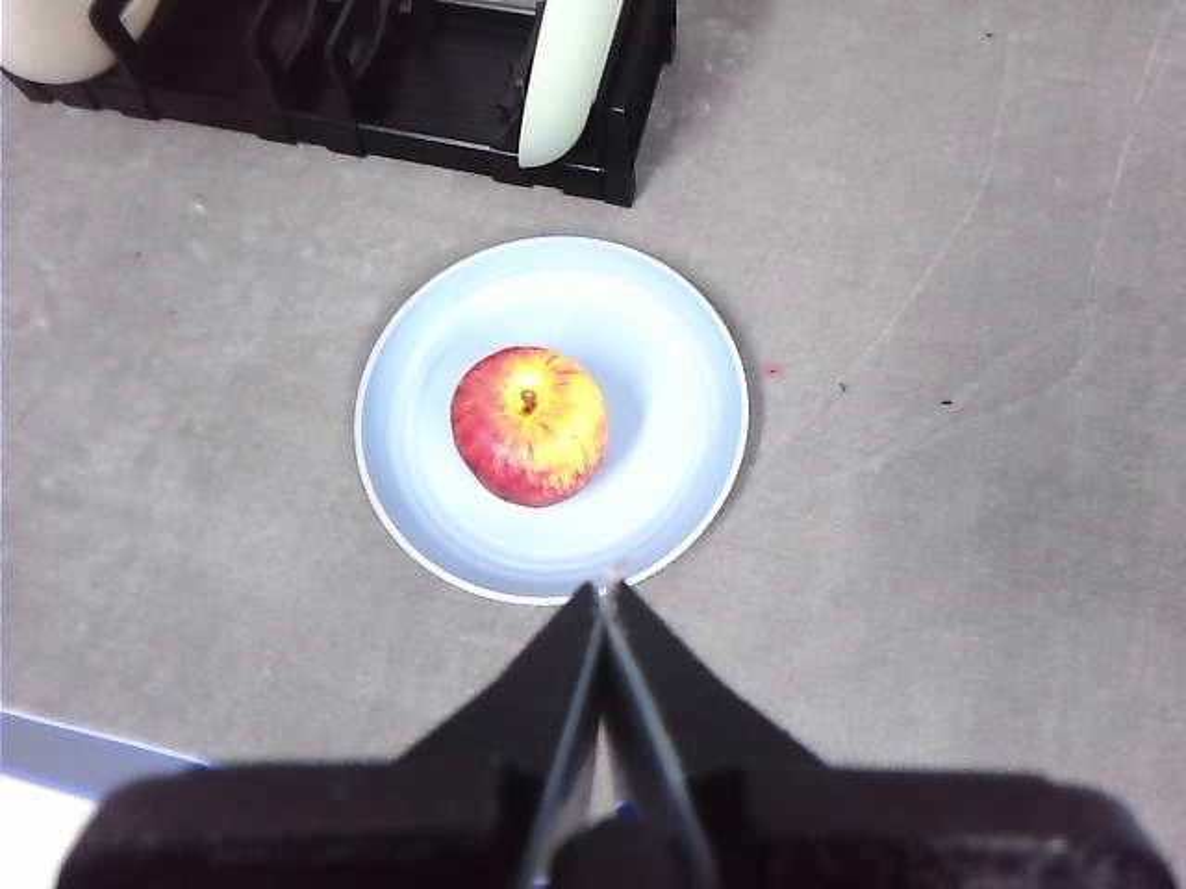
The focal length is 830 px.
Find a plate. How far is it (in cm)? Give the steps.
Position in the image: (603, 304)
Opposite edges: (361, 468), (742, 368)
Size in the image = √((742 − 361)² + (468 − 368)²) = 394 px
Real size ≈ 19.8 cm
Depth = focal length × real size ÷ size in the image = 830 × 19.8 ÷ 394 = 41.7 cm
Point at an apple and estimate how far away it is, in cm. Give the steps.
Position in the image: (529, 408)
Opposite edges: (495, 353), (567, 497)
Size in the image = √((567 − 495)² + (497 − 353)²) = 161 px
Real size ≈ 7.4 cm
Depth = focal length × real size ÷ size in the image = 830 × 7.4 ÷ 161 = 38.1 cm
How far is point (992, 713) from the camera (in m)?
0.38
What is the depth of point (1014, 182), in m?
0.47
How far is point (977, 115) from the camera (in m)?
0.49
